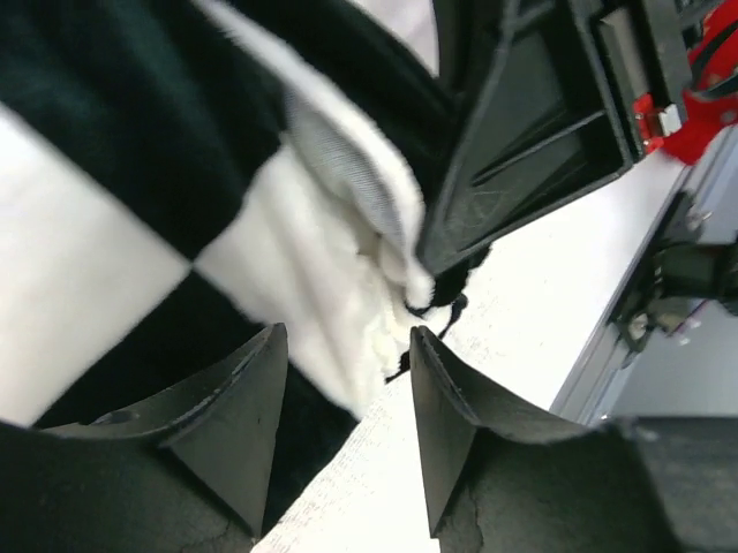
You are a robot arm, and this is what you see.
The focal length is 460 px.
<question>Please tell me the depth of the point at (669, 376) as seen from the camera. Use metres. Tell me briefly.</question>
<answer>In this image, the depth of the point at (669, 376) is roughly 0.550 m.</answer>
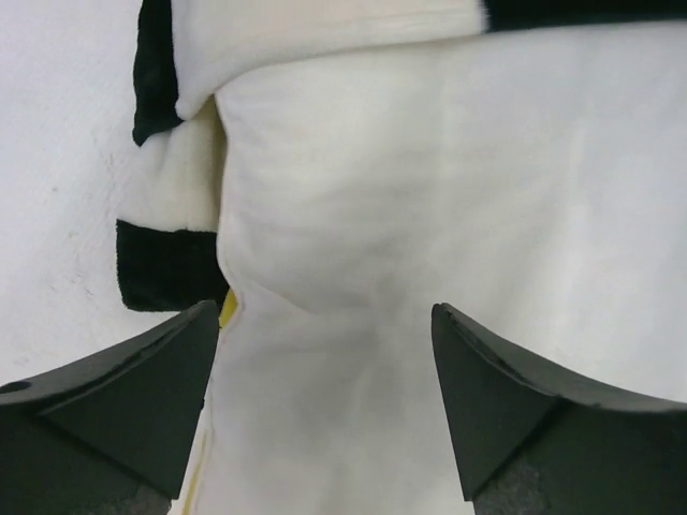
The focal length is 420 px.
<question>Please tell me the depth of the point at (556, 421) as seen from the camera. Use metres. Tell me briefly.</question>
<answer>In this image, the depth of the point at (556, 421) is roughly 0.062 m.</answer>
